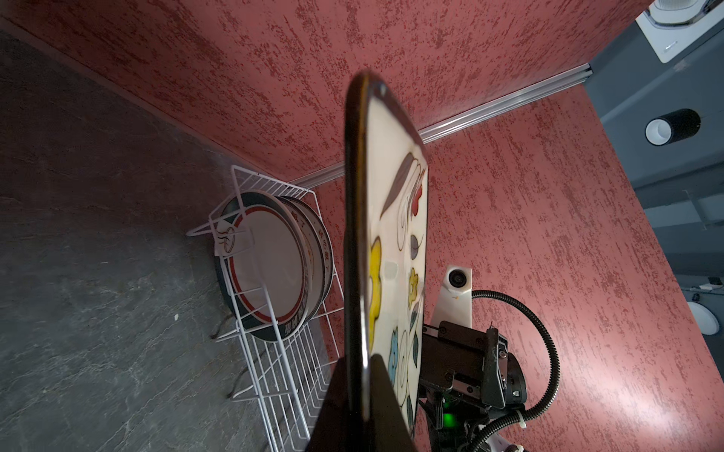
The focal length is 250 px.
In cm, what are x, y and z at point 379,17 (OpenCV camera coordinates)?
(2.9, -28.0, 36.7)

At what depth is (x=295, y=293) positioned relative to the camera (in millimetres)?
343

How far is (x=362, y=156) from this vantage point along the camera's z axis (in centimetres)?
7.2

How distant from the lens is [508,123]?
0.765m

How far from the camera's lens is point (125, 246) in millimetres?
286

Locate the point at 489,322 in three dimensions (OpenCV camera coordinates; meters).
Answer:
(0.369, 0.260, 0.719)

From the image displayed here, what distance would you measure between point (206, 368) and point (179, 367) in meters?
0.041

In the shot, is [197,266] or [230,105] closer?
[197,266]

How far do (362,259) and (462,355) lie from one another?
0.879 ft

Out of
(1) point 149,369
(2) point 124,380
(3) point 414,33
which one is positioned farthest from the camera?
(3) point 414,33

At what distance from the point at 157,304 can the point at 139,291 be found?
0.079ft

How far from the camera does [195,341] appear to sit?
0.333 metres

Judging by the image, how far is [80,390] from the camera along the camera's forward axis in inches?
8.51

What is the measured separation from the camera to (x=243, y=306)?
0.395m

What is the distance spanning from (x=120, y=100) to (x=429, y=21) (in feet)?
1.478

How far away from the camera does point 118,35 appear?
0.296m

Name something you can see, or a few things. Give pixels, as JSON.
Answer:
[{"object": "white wire dish rack", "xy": [274, 376]}]
